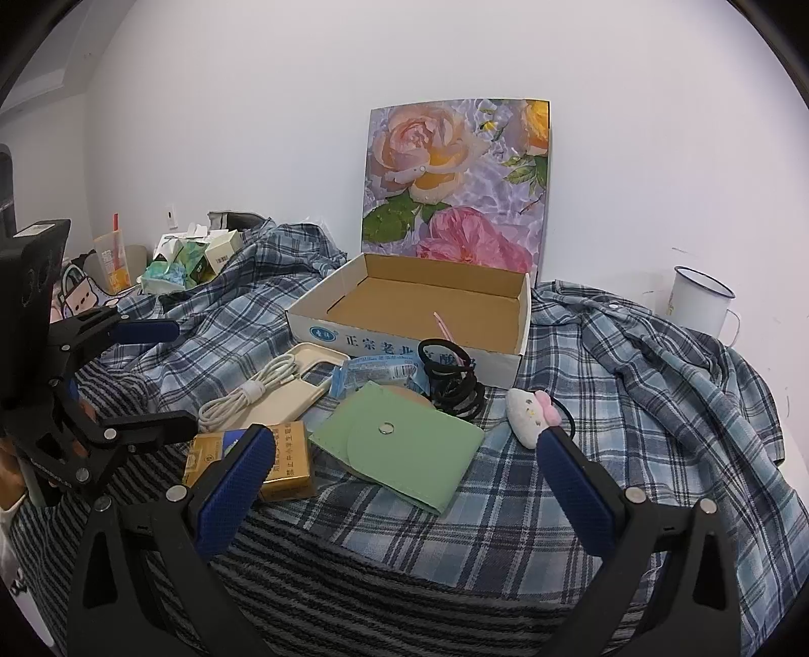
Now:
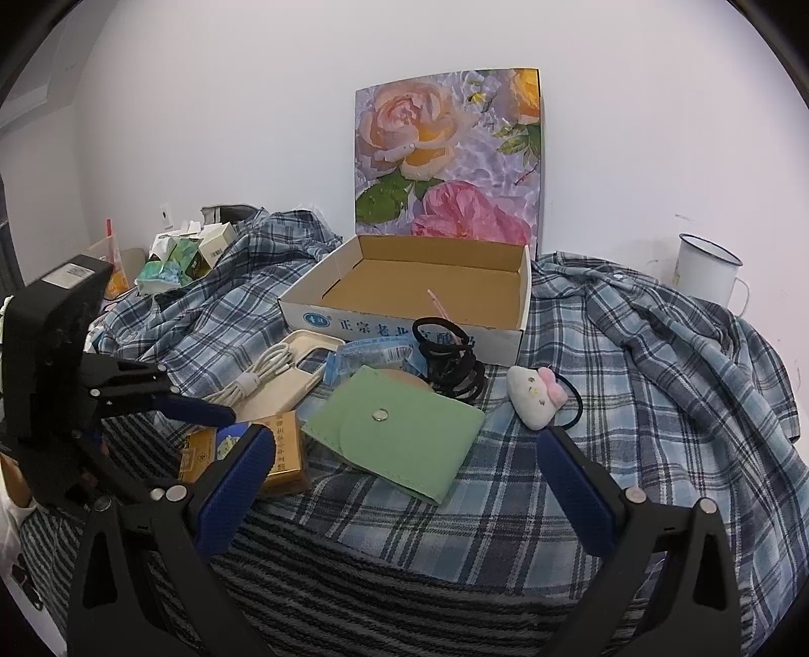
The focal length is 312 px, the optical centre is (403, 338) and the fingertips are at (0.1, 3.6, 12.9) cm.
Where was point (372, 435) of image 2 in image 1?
[378, 447]
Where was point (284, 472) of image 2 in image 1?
[291, 479]
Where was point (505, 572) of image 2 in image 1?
[501, 579]
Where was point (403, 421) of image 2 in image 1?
[408, 435]
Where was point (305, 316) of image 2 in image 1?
[311, 329]
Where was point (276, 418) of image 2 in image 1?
[284, 426]
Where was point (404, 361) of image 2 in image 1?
[409, 379]
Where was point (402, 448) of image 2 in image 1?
[407, 460]
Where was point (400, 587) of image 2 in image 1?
[403, 590]
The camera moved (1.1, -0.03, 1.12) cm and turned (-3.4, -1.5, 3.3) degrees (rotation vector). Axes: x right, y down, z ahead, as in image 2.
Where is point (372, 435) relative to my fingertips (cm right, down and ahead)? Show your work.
Same point in image 1: (378, 447)
Lens distortion: small
With the camera's turn undone = (378, 447) rotated by (3.4, 1.5, -3.3) degrees = (392, 427)
Disparity in x = 392 − 372 = 20 px
Pixels from centre = 392 − 403 = -11 px
Depth = (focal length × move right − pixels from centre × move ahead) / disparity = (312 × 1.1 − (-11) × 1.12) / 20 = (343.2 − (-12.32)) / 20 = 355.52 / 20 = 17.8 cm
Right of the camera ≈ -1.8 cm
Down from the camera ≈ 5.8 cm
Offset = (right, down, depth) − fingertips = (-1.8, 5.8, 17.8) − (0.1, 3.6, 12.9) = (-1.9, 2.2, 4.9) cm
If I closed now, would that point be between the fingertips? no
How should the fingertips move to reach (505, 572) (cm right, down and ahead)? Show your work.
Same point in image 1: (501, 579)
Lens distortion: too large to triangulate
Depth ≈ 11.6 cm
Right of the camera ≈ 5.1 cm
Down from the camera ≈ 11.7 cm
Offset = (right, down, depth) − fingertips = (5.1, 11.7, 11.6) − (0.1, 3.6, 12.9) = (5.0, 8.1, -1.3) cm
If I closed now, would that point be between the fingertips? no
